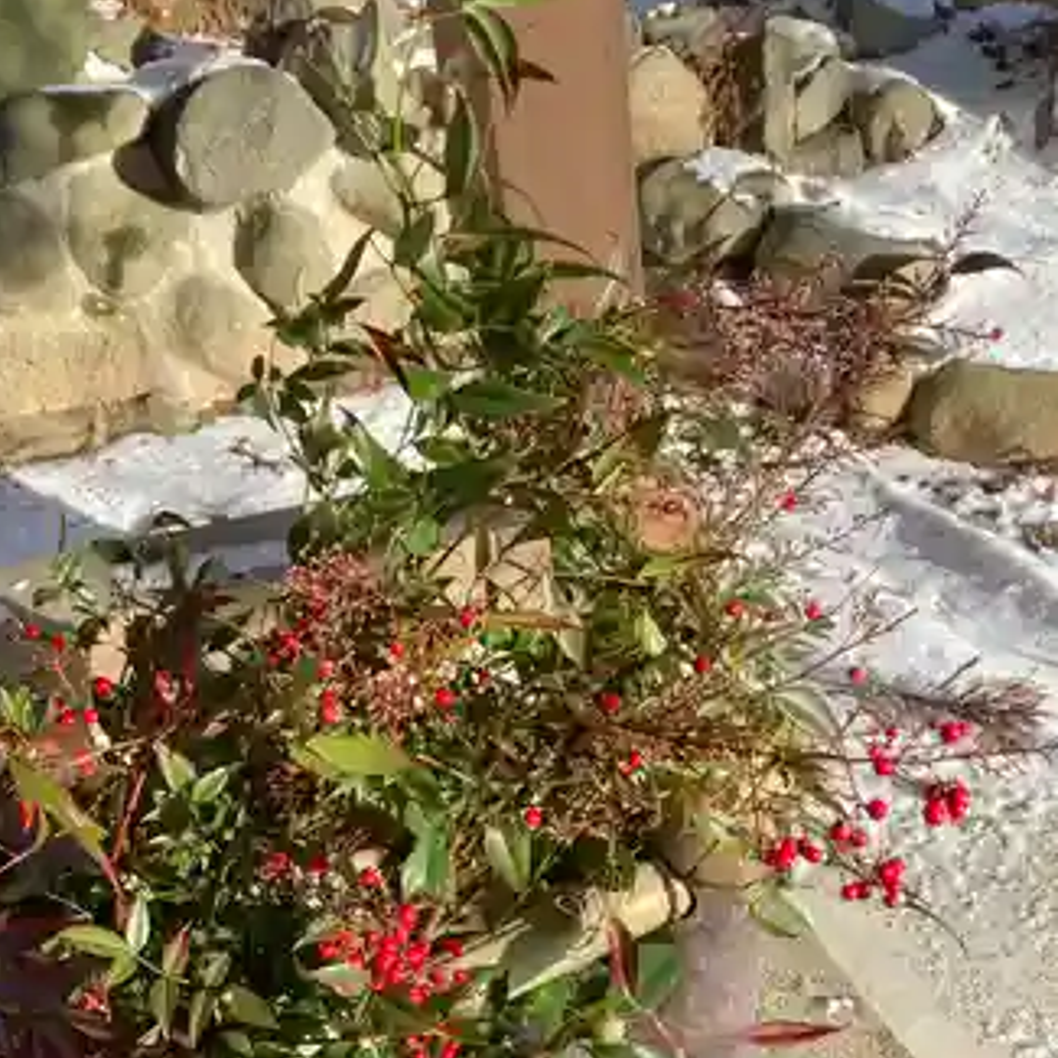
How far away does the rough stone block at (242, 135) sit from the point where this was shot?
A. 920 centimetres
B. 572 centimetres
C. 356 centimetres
C. 356 centimetres

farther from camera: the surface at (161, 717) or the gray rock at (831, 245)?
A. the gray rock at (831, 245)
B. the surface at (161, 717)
A. the gray rock at (831, 245)

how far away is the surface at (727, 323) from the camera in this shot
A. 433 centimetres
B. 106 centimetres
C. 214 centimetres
C. 214 centimetres

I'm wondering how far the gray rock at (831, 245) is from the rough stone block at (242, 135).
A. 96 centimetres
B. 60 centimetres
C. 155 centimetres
A. 96 centimetres

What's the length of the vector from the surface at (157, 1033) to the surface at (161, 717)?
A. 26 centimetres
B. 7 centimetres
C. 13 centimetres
A. 26 centimetres

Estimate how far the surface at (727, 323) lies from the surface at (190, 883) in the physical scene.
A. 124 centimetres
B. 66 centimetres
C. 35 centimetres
B. 66 centimetres

